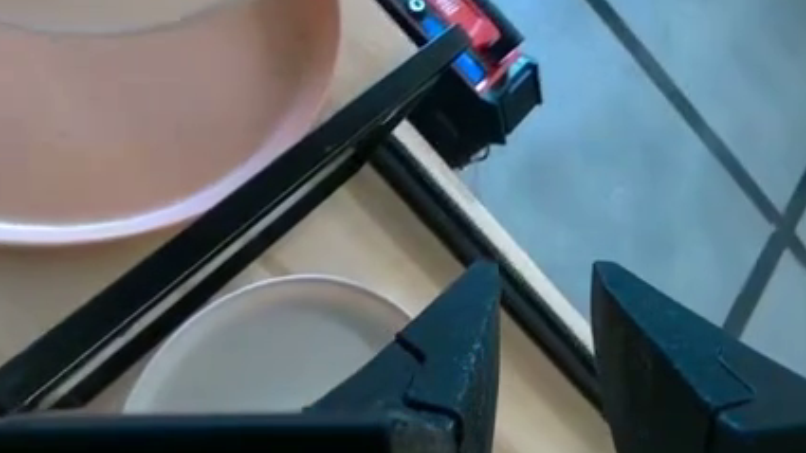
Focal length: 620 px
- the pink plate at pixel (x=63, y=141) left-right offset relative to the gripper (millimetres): left by 157
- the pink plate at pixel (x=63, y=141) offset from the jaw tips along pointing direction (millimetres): 103
